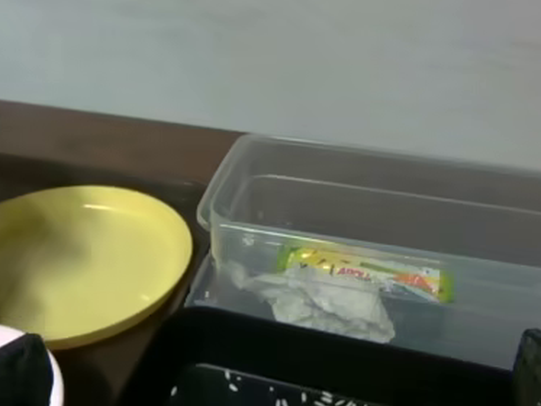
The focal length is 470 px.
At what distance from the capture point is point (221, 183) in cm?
29.8

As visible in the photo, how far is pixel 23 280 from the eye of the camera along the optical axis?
34.6cm

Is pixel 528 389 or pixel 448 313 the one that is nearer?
pixel 528 389

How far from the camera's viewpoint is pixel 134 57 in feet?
1.965

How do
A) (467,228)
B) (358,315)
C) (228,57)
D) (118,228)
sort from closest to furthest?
1. (358,315)
2. (467,228)
3. (118,228)
4. (228,57)

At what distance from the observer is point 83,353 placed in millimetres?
297

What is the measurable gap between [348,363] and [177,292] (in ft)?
0.452

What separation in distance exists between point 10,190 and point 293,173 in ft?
0.929

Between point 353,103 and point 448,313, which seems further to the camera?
point 353,103

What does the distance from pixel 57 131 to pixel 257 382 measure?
1.439ft

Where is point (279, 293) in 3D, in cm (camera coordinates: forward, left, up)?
(29.8, -0.6, -5.7)

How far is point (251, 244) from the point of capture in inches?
10.40

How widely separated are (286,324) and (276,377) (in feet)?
0.121

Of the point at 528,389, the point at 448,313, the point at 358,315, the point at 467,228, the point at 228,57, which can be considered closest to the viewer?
the point at 528,389

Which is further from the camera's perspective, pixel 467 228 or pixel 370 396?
pixel 467 228

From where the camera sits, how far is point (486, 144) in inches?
22.66

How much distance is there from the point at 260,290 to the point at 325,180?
0.370ft

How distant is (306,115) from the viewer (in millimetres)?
598

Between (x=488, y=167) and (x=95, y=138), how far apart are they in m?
0.442

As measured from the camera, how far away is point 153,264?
1.211ft

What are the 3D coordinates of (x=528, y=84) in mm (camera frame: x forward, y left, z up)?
(533, -295, 135)

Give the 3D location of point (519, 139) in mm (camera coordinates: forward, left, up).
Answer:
(565, -302, 76)

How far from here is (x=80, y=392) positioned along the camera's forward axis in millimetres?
272
